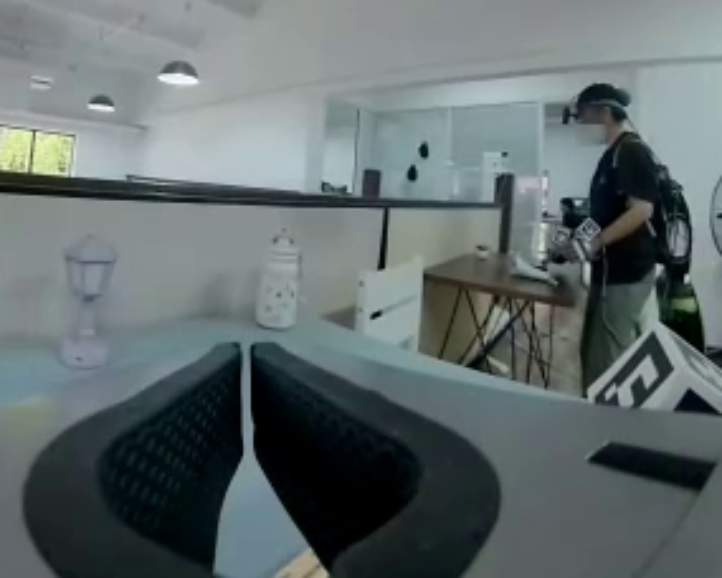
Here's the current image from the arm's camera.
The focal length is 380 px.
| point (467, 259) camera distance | 1.97 m |
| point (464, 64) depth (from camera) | 3.22 m |
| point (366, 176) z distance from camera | 3.88 m |
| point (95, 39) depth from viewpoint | 3.62 m |
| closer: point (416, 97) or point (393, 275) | point (393, 275) |
